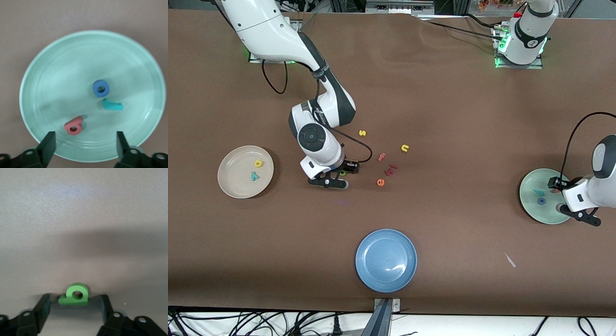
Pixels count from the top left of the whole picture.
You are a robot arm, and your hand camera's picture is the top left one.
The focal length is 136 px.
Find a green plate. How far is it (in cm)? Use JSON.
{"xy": [51, 63], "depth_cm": 17.0}
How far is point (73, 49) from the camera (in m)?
0.167
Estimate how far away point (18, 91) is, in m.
0.194
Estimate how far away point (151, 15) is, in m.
0.174
